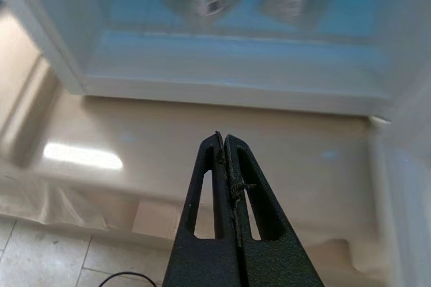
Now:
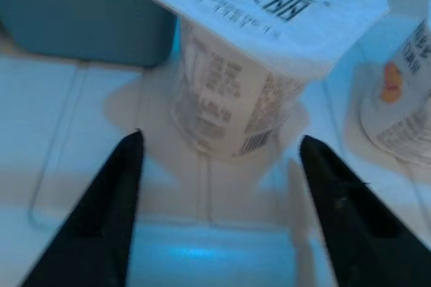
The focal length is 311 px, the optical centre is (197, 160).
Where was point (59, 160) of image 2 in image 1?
[147, 15]
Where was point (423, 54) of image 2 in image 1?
out of view
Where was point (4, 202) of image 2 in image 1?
[131, 27]
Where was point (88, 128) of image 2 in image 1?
[156, 4]
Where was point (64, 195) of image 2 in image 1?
[149, 24]
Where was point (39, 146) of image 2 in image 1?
[140, 11]
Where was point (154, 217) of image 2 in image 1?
[178, 29]
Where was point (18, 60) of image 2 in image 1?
out of view
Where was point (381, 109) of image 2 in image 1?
out of view
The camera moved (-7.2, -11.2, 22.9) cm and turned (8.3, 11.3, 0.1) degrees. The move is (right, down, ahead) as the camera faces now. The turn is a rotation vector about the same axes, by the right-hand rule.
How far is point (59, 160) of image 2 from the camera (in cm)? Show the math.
Match in image 1: (147, 15)
Lens distortion: small
Corrected for the turn = (147, 15) rotated by (-8.3, -11.3, -0.1) degrees = (86, 61)
Shift in y = 61 - 160 = -99 px
Pixels from centre = 61 - 160 = -99 px
Depth = (focal length * move down - pixels from centre * move ahead) / shift = (311 * (-11.2) - (-99) * 22.9) / (-99) = (-3483.2 - (-2267.1)) / (-99) = -1216.1 / (-99) = 12.3 cm
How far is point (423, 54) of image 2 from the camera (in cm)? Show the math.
Match in image 1: out of view, so can't triangulate
Depth by eye: about 11.1 cm
